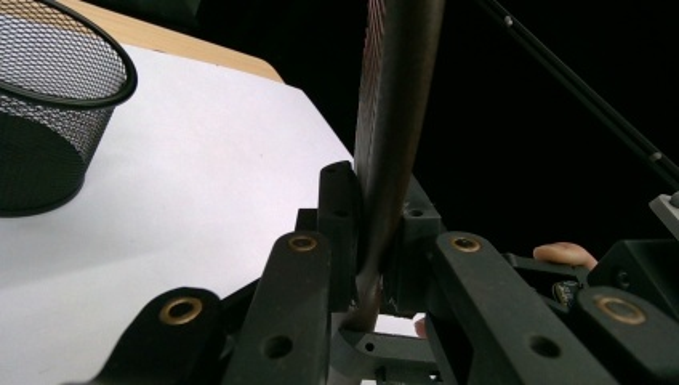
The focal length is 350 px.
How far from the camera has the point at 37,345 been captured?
17.8cm

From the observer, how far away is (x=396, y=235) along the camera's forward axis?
86 mm

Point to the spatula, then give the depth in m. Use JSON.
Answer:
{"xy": [396, 97], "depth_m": 0.066}

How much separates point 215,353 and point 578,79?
37.63 inches

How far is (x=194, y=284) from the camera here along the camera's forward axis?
257 millimetres

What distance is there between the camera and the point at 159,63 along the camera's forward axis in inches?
15.63

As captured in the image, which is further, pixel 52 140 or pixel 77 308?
pixel 77 308

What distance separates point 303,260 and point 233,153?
338 mm

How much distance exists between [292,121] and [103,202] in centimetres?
31.7

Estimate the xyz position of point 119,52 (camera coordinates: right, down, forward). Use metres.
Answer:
(-0.134, -0.085, 0.210)

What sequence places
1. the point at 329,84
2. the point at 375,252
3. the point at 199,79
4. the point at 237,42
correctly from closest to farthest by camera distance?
1. the point at 375,252
2. the point at 199,79
3. the point at 329,84
4. the point at 237,42

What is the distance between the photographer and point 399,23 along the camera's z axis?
2.33 inches

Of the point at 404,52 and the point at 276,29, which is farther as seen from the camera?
the point at 276,29

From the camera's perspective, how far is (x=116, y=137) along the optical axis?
0.961 ft

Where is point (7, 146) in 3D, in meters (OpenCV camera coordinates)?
(-0.165, -0.023, 0.171)

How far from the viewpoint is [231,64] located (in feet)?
1.820

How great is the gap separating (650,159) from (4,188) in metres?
0.980

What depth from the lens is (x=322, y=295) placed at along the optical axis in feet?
0.198
